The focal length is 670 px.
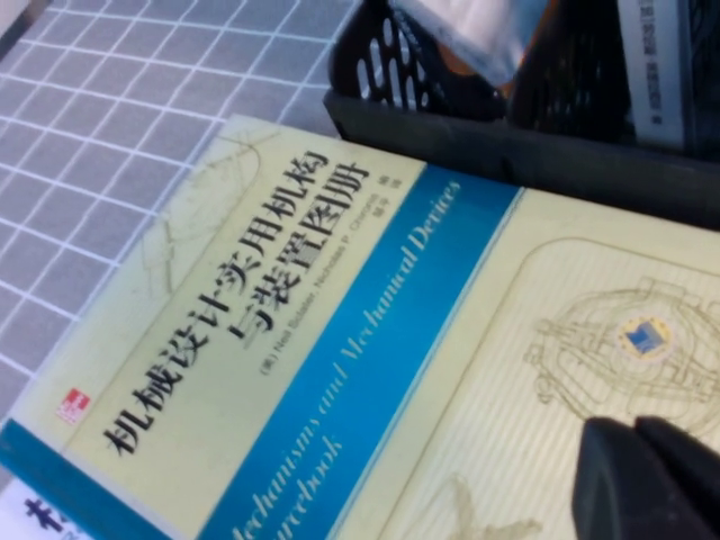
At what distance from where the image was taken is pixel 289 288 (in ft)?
0.914

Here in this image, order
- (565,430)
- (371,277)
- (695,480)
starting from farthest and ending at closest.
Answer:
(371,277) > (565,430) > (695,480)

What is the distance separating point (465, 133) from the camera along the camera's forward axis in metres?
0.266

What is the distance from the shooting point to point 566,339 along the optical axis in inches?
9.16

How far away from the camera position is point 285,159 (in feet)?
1.039

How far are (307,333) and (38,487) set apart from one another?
122mm

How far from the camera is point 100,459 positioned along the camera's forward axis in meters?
0.266

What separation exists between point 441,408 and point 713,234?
0.366ft

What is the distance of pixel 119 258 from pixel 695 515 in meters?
0.365

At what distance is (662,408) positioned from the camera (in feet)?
0.694

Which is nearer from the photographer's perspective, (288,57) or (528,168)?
(528,168)

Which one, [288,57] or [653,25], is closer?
[653,25]

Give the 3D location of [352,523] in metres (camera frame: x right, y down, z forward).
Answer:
(0.001, 0.079, 0.221)

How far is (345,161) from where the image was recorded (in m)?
0.304

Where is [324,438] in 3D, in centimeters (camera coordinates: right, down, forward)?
(-0.9, 5.6, 24.0)

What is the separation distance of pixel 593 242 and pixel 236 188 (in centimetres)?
16.0

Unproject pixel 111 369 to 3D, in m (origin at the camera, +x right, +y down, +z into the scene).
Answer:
(-0.100, 0.038, 0.286)

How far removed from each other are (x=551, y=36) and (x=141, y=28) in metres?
0.337

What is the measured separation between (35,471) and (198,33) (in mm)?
322

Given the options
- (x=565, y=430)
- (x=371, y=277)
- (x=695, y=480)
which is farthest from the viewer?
(x=371, y=277)

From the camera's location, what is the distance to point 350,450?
0.770ft

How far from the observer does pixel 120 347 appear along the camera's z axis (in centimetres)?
29.1

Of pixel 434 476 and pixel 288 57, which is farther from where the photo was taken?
pixel 288 57
